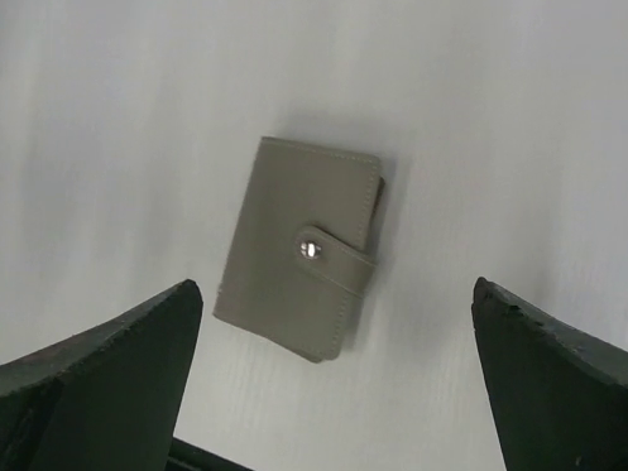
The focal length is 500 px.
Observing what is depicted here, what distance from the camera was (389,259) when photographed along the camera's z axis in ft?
0.822

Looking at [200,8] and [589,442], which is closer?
[589,442]

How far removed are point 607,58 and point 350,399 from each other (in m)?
0.204

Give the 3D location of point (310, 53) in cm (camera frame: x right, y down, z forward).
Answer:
(-0.2, -10.4, 28.0)

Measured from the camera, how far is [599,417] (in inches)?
2.95

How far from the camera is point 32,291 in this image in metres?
0.369

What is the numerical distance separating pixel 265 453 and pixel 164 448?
165 mm

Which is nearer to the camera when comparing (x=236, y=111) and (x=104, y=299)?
(x=236, y=111)

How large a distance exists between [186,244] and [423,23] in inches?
7.37

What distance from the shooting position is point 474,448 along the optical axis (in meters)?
0.226

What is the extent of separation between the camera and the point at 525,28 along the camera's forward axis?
22.8 cm

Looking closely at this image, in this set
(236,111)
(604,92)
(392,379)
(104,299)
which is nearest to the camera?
(604,92)

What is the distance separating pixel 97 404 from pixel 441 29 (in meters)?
0.231

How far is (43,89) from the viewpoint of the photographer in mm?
381

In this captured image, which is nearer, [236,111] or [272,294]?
[272,294]

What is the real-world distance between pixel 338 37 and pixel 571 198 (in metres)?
0.151

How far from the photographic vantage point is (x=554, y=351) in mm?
91

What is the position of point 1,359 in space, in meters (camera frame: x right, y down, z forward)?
(-0.228, 0.091, 0.378)

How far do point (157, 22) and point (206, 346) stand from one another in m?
0.216

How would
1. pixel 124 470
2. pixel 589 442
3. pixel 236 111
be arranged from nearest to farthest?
pixel 589 442
pixel 124 470
pixel 236 111

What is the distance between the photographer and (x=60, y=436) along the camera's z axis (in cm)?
7.9

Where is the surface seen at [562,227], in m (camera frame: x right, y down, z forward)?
(0.112, -0.003, 0.215)

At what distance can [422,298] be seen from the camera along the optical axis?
0.793 feet
